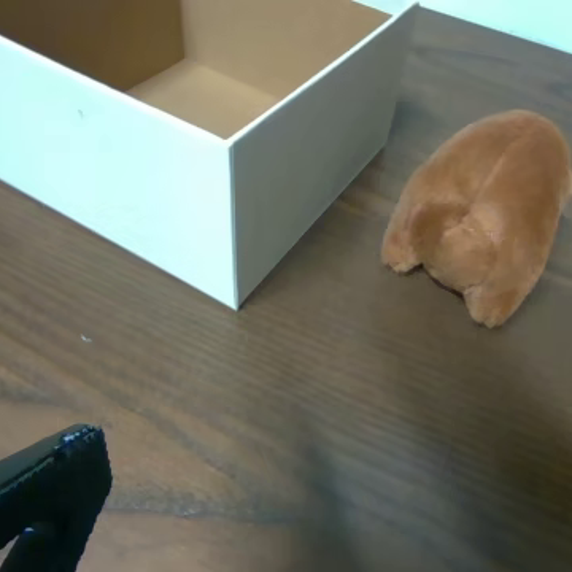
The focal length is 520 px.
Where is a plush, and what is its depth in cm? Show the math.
Position in the image: (488, 191)
Edges: (440, 282), (543, 118)
Apparent size = √((543 − 440)² + (282 − 118)²) = 194 px
Actual size ≈ 9.7 cm
Distance = focal length × actual size ÷ apparent size = 520 × 9.7 ÷ 194 = 26.0 cm
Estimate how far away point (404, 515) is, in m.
0.212
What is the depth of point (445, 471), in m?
0.227
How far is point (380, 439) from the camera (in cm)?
23.2
